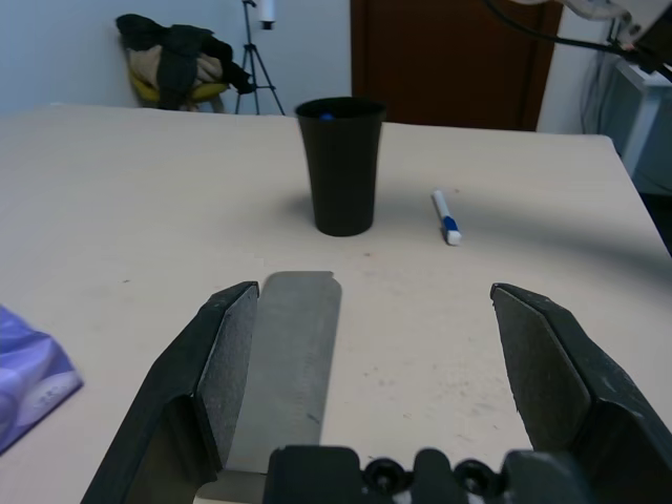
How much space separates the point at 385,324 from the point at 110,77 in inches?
68.96

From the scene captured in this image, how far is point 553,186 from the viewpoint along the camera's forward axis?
472 millimetres

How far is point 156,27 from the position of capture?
1543 millimetres

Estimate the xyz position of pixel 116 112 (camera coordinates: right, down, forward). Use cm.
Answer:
(-48.7, -31.2, 90.5)

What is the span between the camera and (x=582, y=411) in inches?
2.90

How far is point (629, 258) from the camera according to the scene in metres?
0.34

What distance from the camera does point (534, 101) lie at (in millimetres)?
1848

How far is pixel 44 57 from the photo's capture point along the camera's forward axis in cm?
135.5

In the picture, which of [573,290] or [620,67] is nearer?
[573,290]

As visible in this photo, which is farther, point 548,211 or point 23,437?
point 548,211

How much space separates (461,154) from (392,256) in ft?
0.92

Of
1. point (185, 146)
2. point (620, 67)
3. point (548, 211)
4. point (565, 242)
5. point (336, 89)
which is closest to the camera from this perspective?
point (565, 242)

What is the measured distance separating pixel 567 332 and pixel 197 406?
7.6cm

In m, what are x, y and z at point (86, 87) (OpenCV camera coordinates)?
(-0.921, -0.614, 1.509)

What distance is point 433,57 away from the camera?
1964mm

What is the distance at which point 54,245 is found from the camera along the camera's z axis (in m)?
0.41

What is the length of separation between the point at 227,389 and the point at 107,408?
7.78 inches

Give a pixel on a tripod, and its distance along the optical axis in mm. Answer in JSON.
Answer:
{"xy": [254, 65], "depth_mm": 2282}
